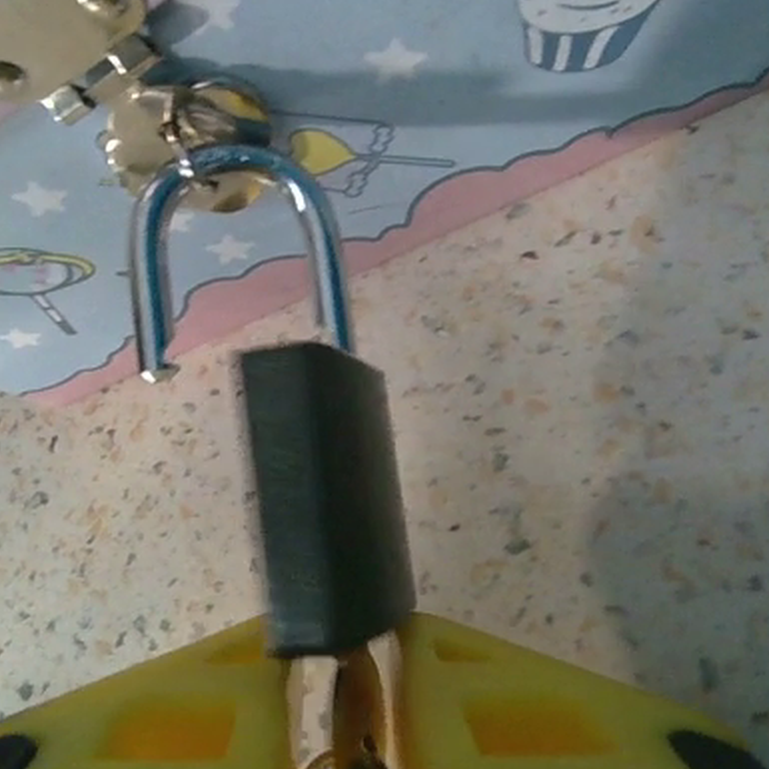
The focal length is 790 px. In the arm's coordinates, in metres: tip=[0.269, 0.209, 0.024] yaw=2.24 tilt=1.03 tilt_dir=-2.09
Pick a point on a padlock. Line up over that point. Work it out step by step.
Padlock: at (324, 496)
Going straight down, the gripper lands at: (348, 654)
Gap right in the image ≈ 0.014 m (as if seen from straight overhead; perspective puts the point's pixel left of the landing spot)
Gap up in the image ≈ 0.011 m
Image right, in the arm's axes = (cos(yaw), sin(yaw)) = (cos(2.24), sin(2.24)) = (-0.620, 0.784)
Image up, in the arm's axes = (-sin(yaw), cos(yaw)) = (-0.784, -0.620)
Move = gap right · image right + gap up · image up = 0.014 · (-0.620, 0.784) + 0.011 · (-0.784, -0.620) = (-0.017, 0.004) m
Goal = tip + move = (0.269, 0.209) + (-0.017, 0.004) = (0.252, 0.213) m
Distance to move = √((-0.017)² + 0.004²) = 0.017 m
Lined up already (within 0.02 m)? 0.017 < 0.02, so yes
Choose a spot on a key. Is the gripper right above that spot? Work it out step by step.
Key: at (342, 726)
Going straight down, the gripper lands at: (348, 654)
Gap right in the image ≈ -0.001 m
Gap up in the image ≈ -0.008 m
Image right, in the arm's axes = (cos(yaw), sin(yaw)) = (cos(2.24), sin(2.24)) = (-0.620, 0.784)
Image up, in the arm's axes = (-sin(yaw), cos(yaw)) = (-0.784, -0.620)
Move = gap right · image right + gap up · image up = -0.001 · (-0.620, 0.784) + (-0.008) · (-0.784, -0.620) = (0.007, 0.004) m
Goal = tip + move = (0.269, 0.209) + (0.007, 0.004) = (0.276, 0.213) m
Distance to move = √(0.007² + 0.004²) = 0.008 m
Lined up (within 0.02 m)? 0.008 < 0.02, so yes
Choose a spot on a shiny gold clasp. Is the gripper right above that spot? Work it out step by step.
Shiny gold clasp: at (62, 32)
Going straight down, the gripper lands at: (348, 654)
Gap right in the image ≈ -0.004 m
Gap up in the image ≈ 0.059 m
Image right, in the arm's axes = (cos(yaw), sin(yaw)) = (cos(2.24), sin(2.24)) = (-0.620, 0.784)
Image up, in the arm's axes = (-sin(yaw), cos(yaw)) = (-0.784, -0.620)
Move = gap right · image right + gap up · image up = -0.004 · (-0.620, 0.784) + 0.059 · (-0.784, -0.620) = (-0.044, -0.040) m
Goal = tip + move = (0.269, 0.209) + (-0.044, -0.040) = (0.225, 0.169) m
Distance to move = √((-0.044)² + (-0.040)²) = 0.059 m
Lined up (within 0.02 m)? 0.059 ≥ 0.02, so no
